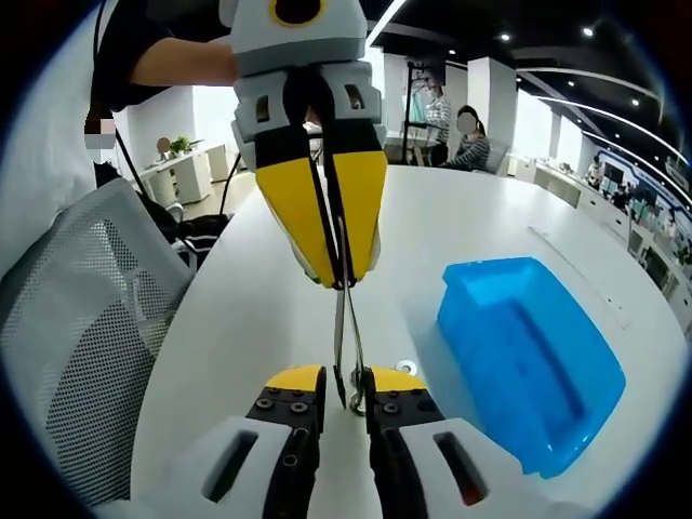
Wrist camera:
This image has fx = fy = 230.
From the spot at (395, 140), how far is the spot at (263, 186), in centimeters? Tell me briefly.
The distance from the spot at (395, 140) to the spot at (263, 186) is 224.0 centimeters.
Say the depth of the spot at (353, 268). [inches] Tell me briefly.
The depth of the spot at (353, 268) is 2.9 inches.
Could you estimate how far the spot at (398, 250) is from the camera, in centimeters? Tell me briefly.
The spot at (398, 250) has a depth from the camera of 27.5 centimeters.
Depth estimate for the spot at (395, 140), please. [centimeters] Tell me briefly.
The range from the camera to the spot at (395, 140) is 192.7 centimeters.
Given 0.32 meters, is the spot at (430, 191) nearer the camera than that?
No
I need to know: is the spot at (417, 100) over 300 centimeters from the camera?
No
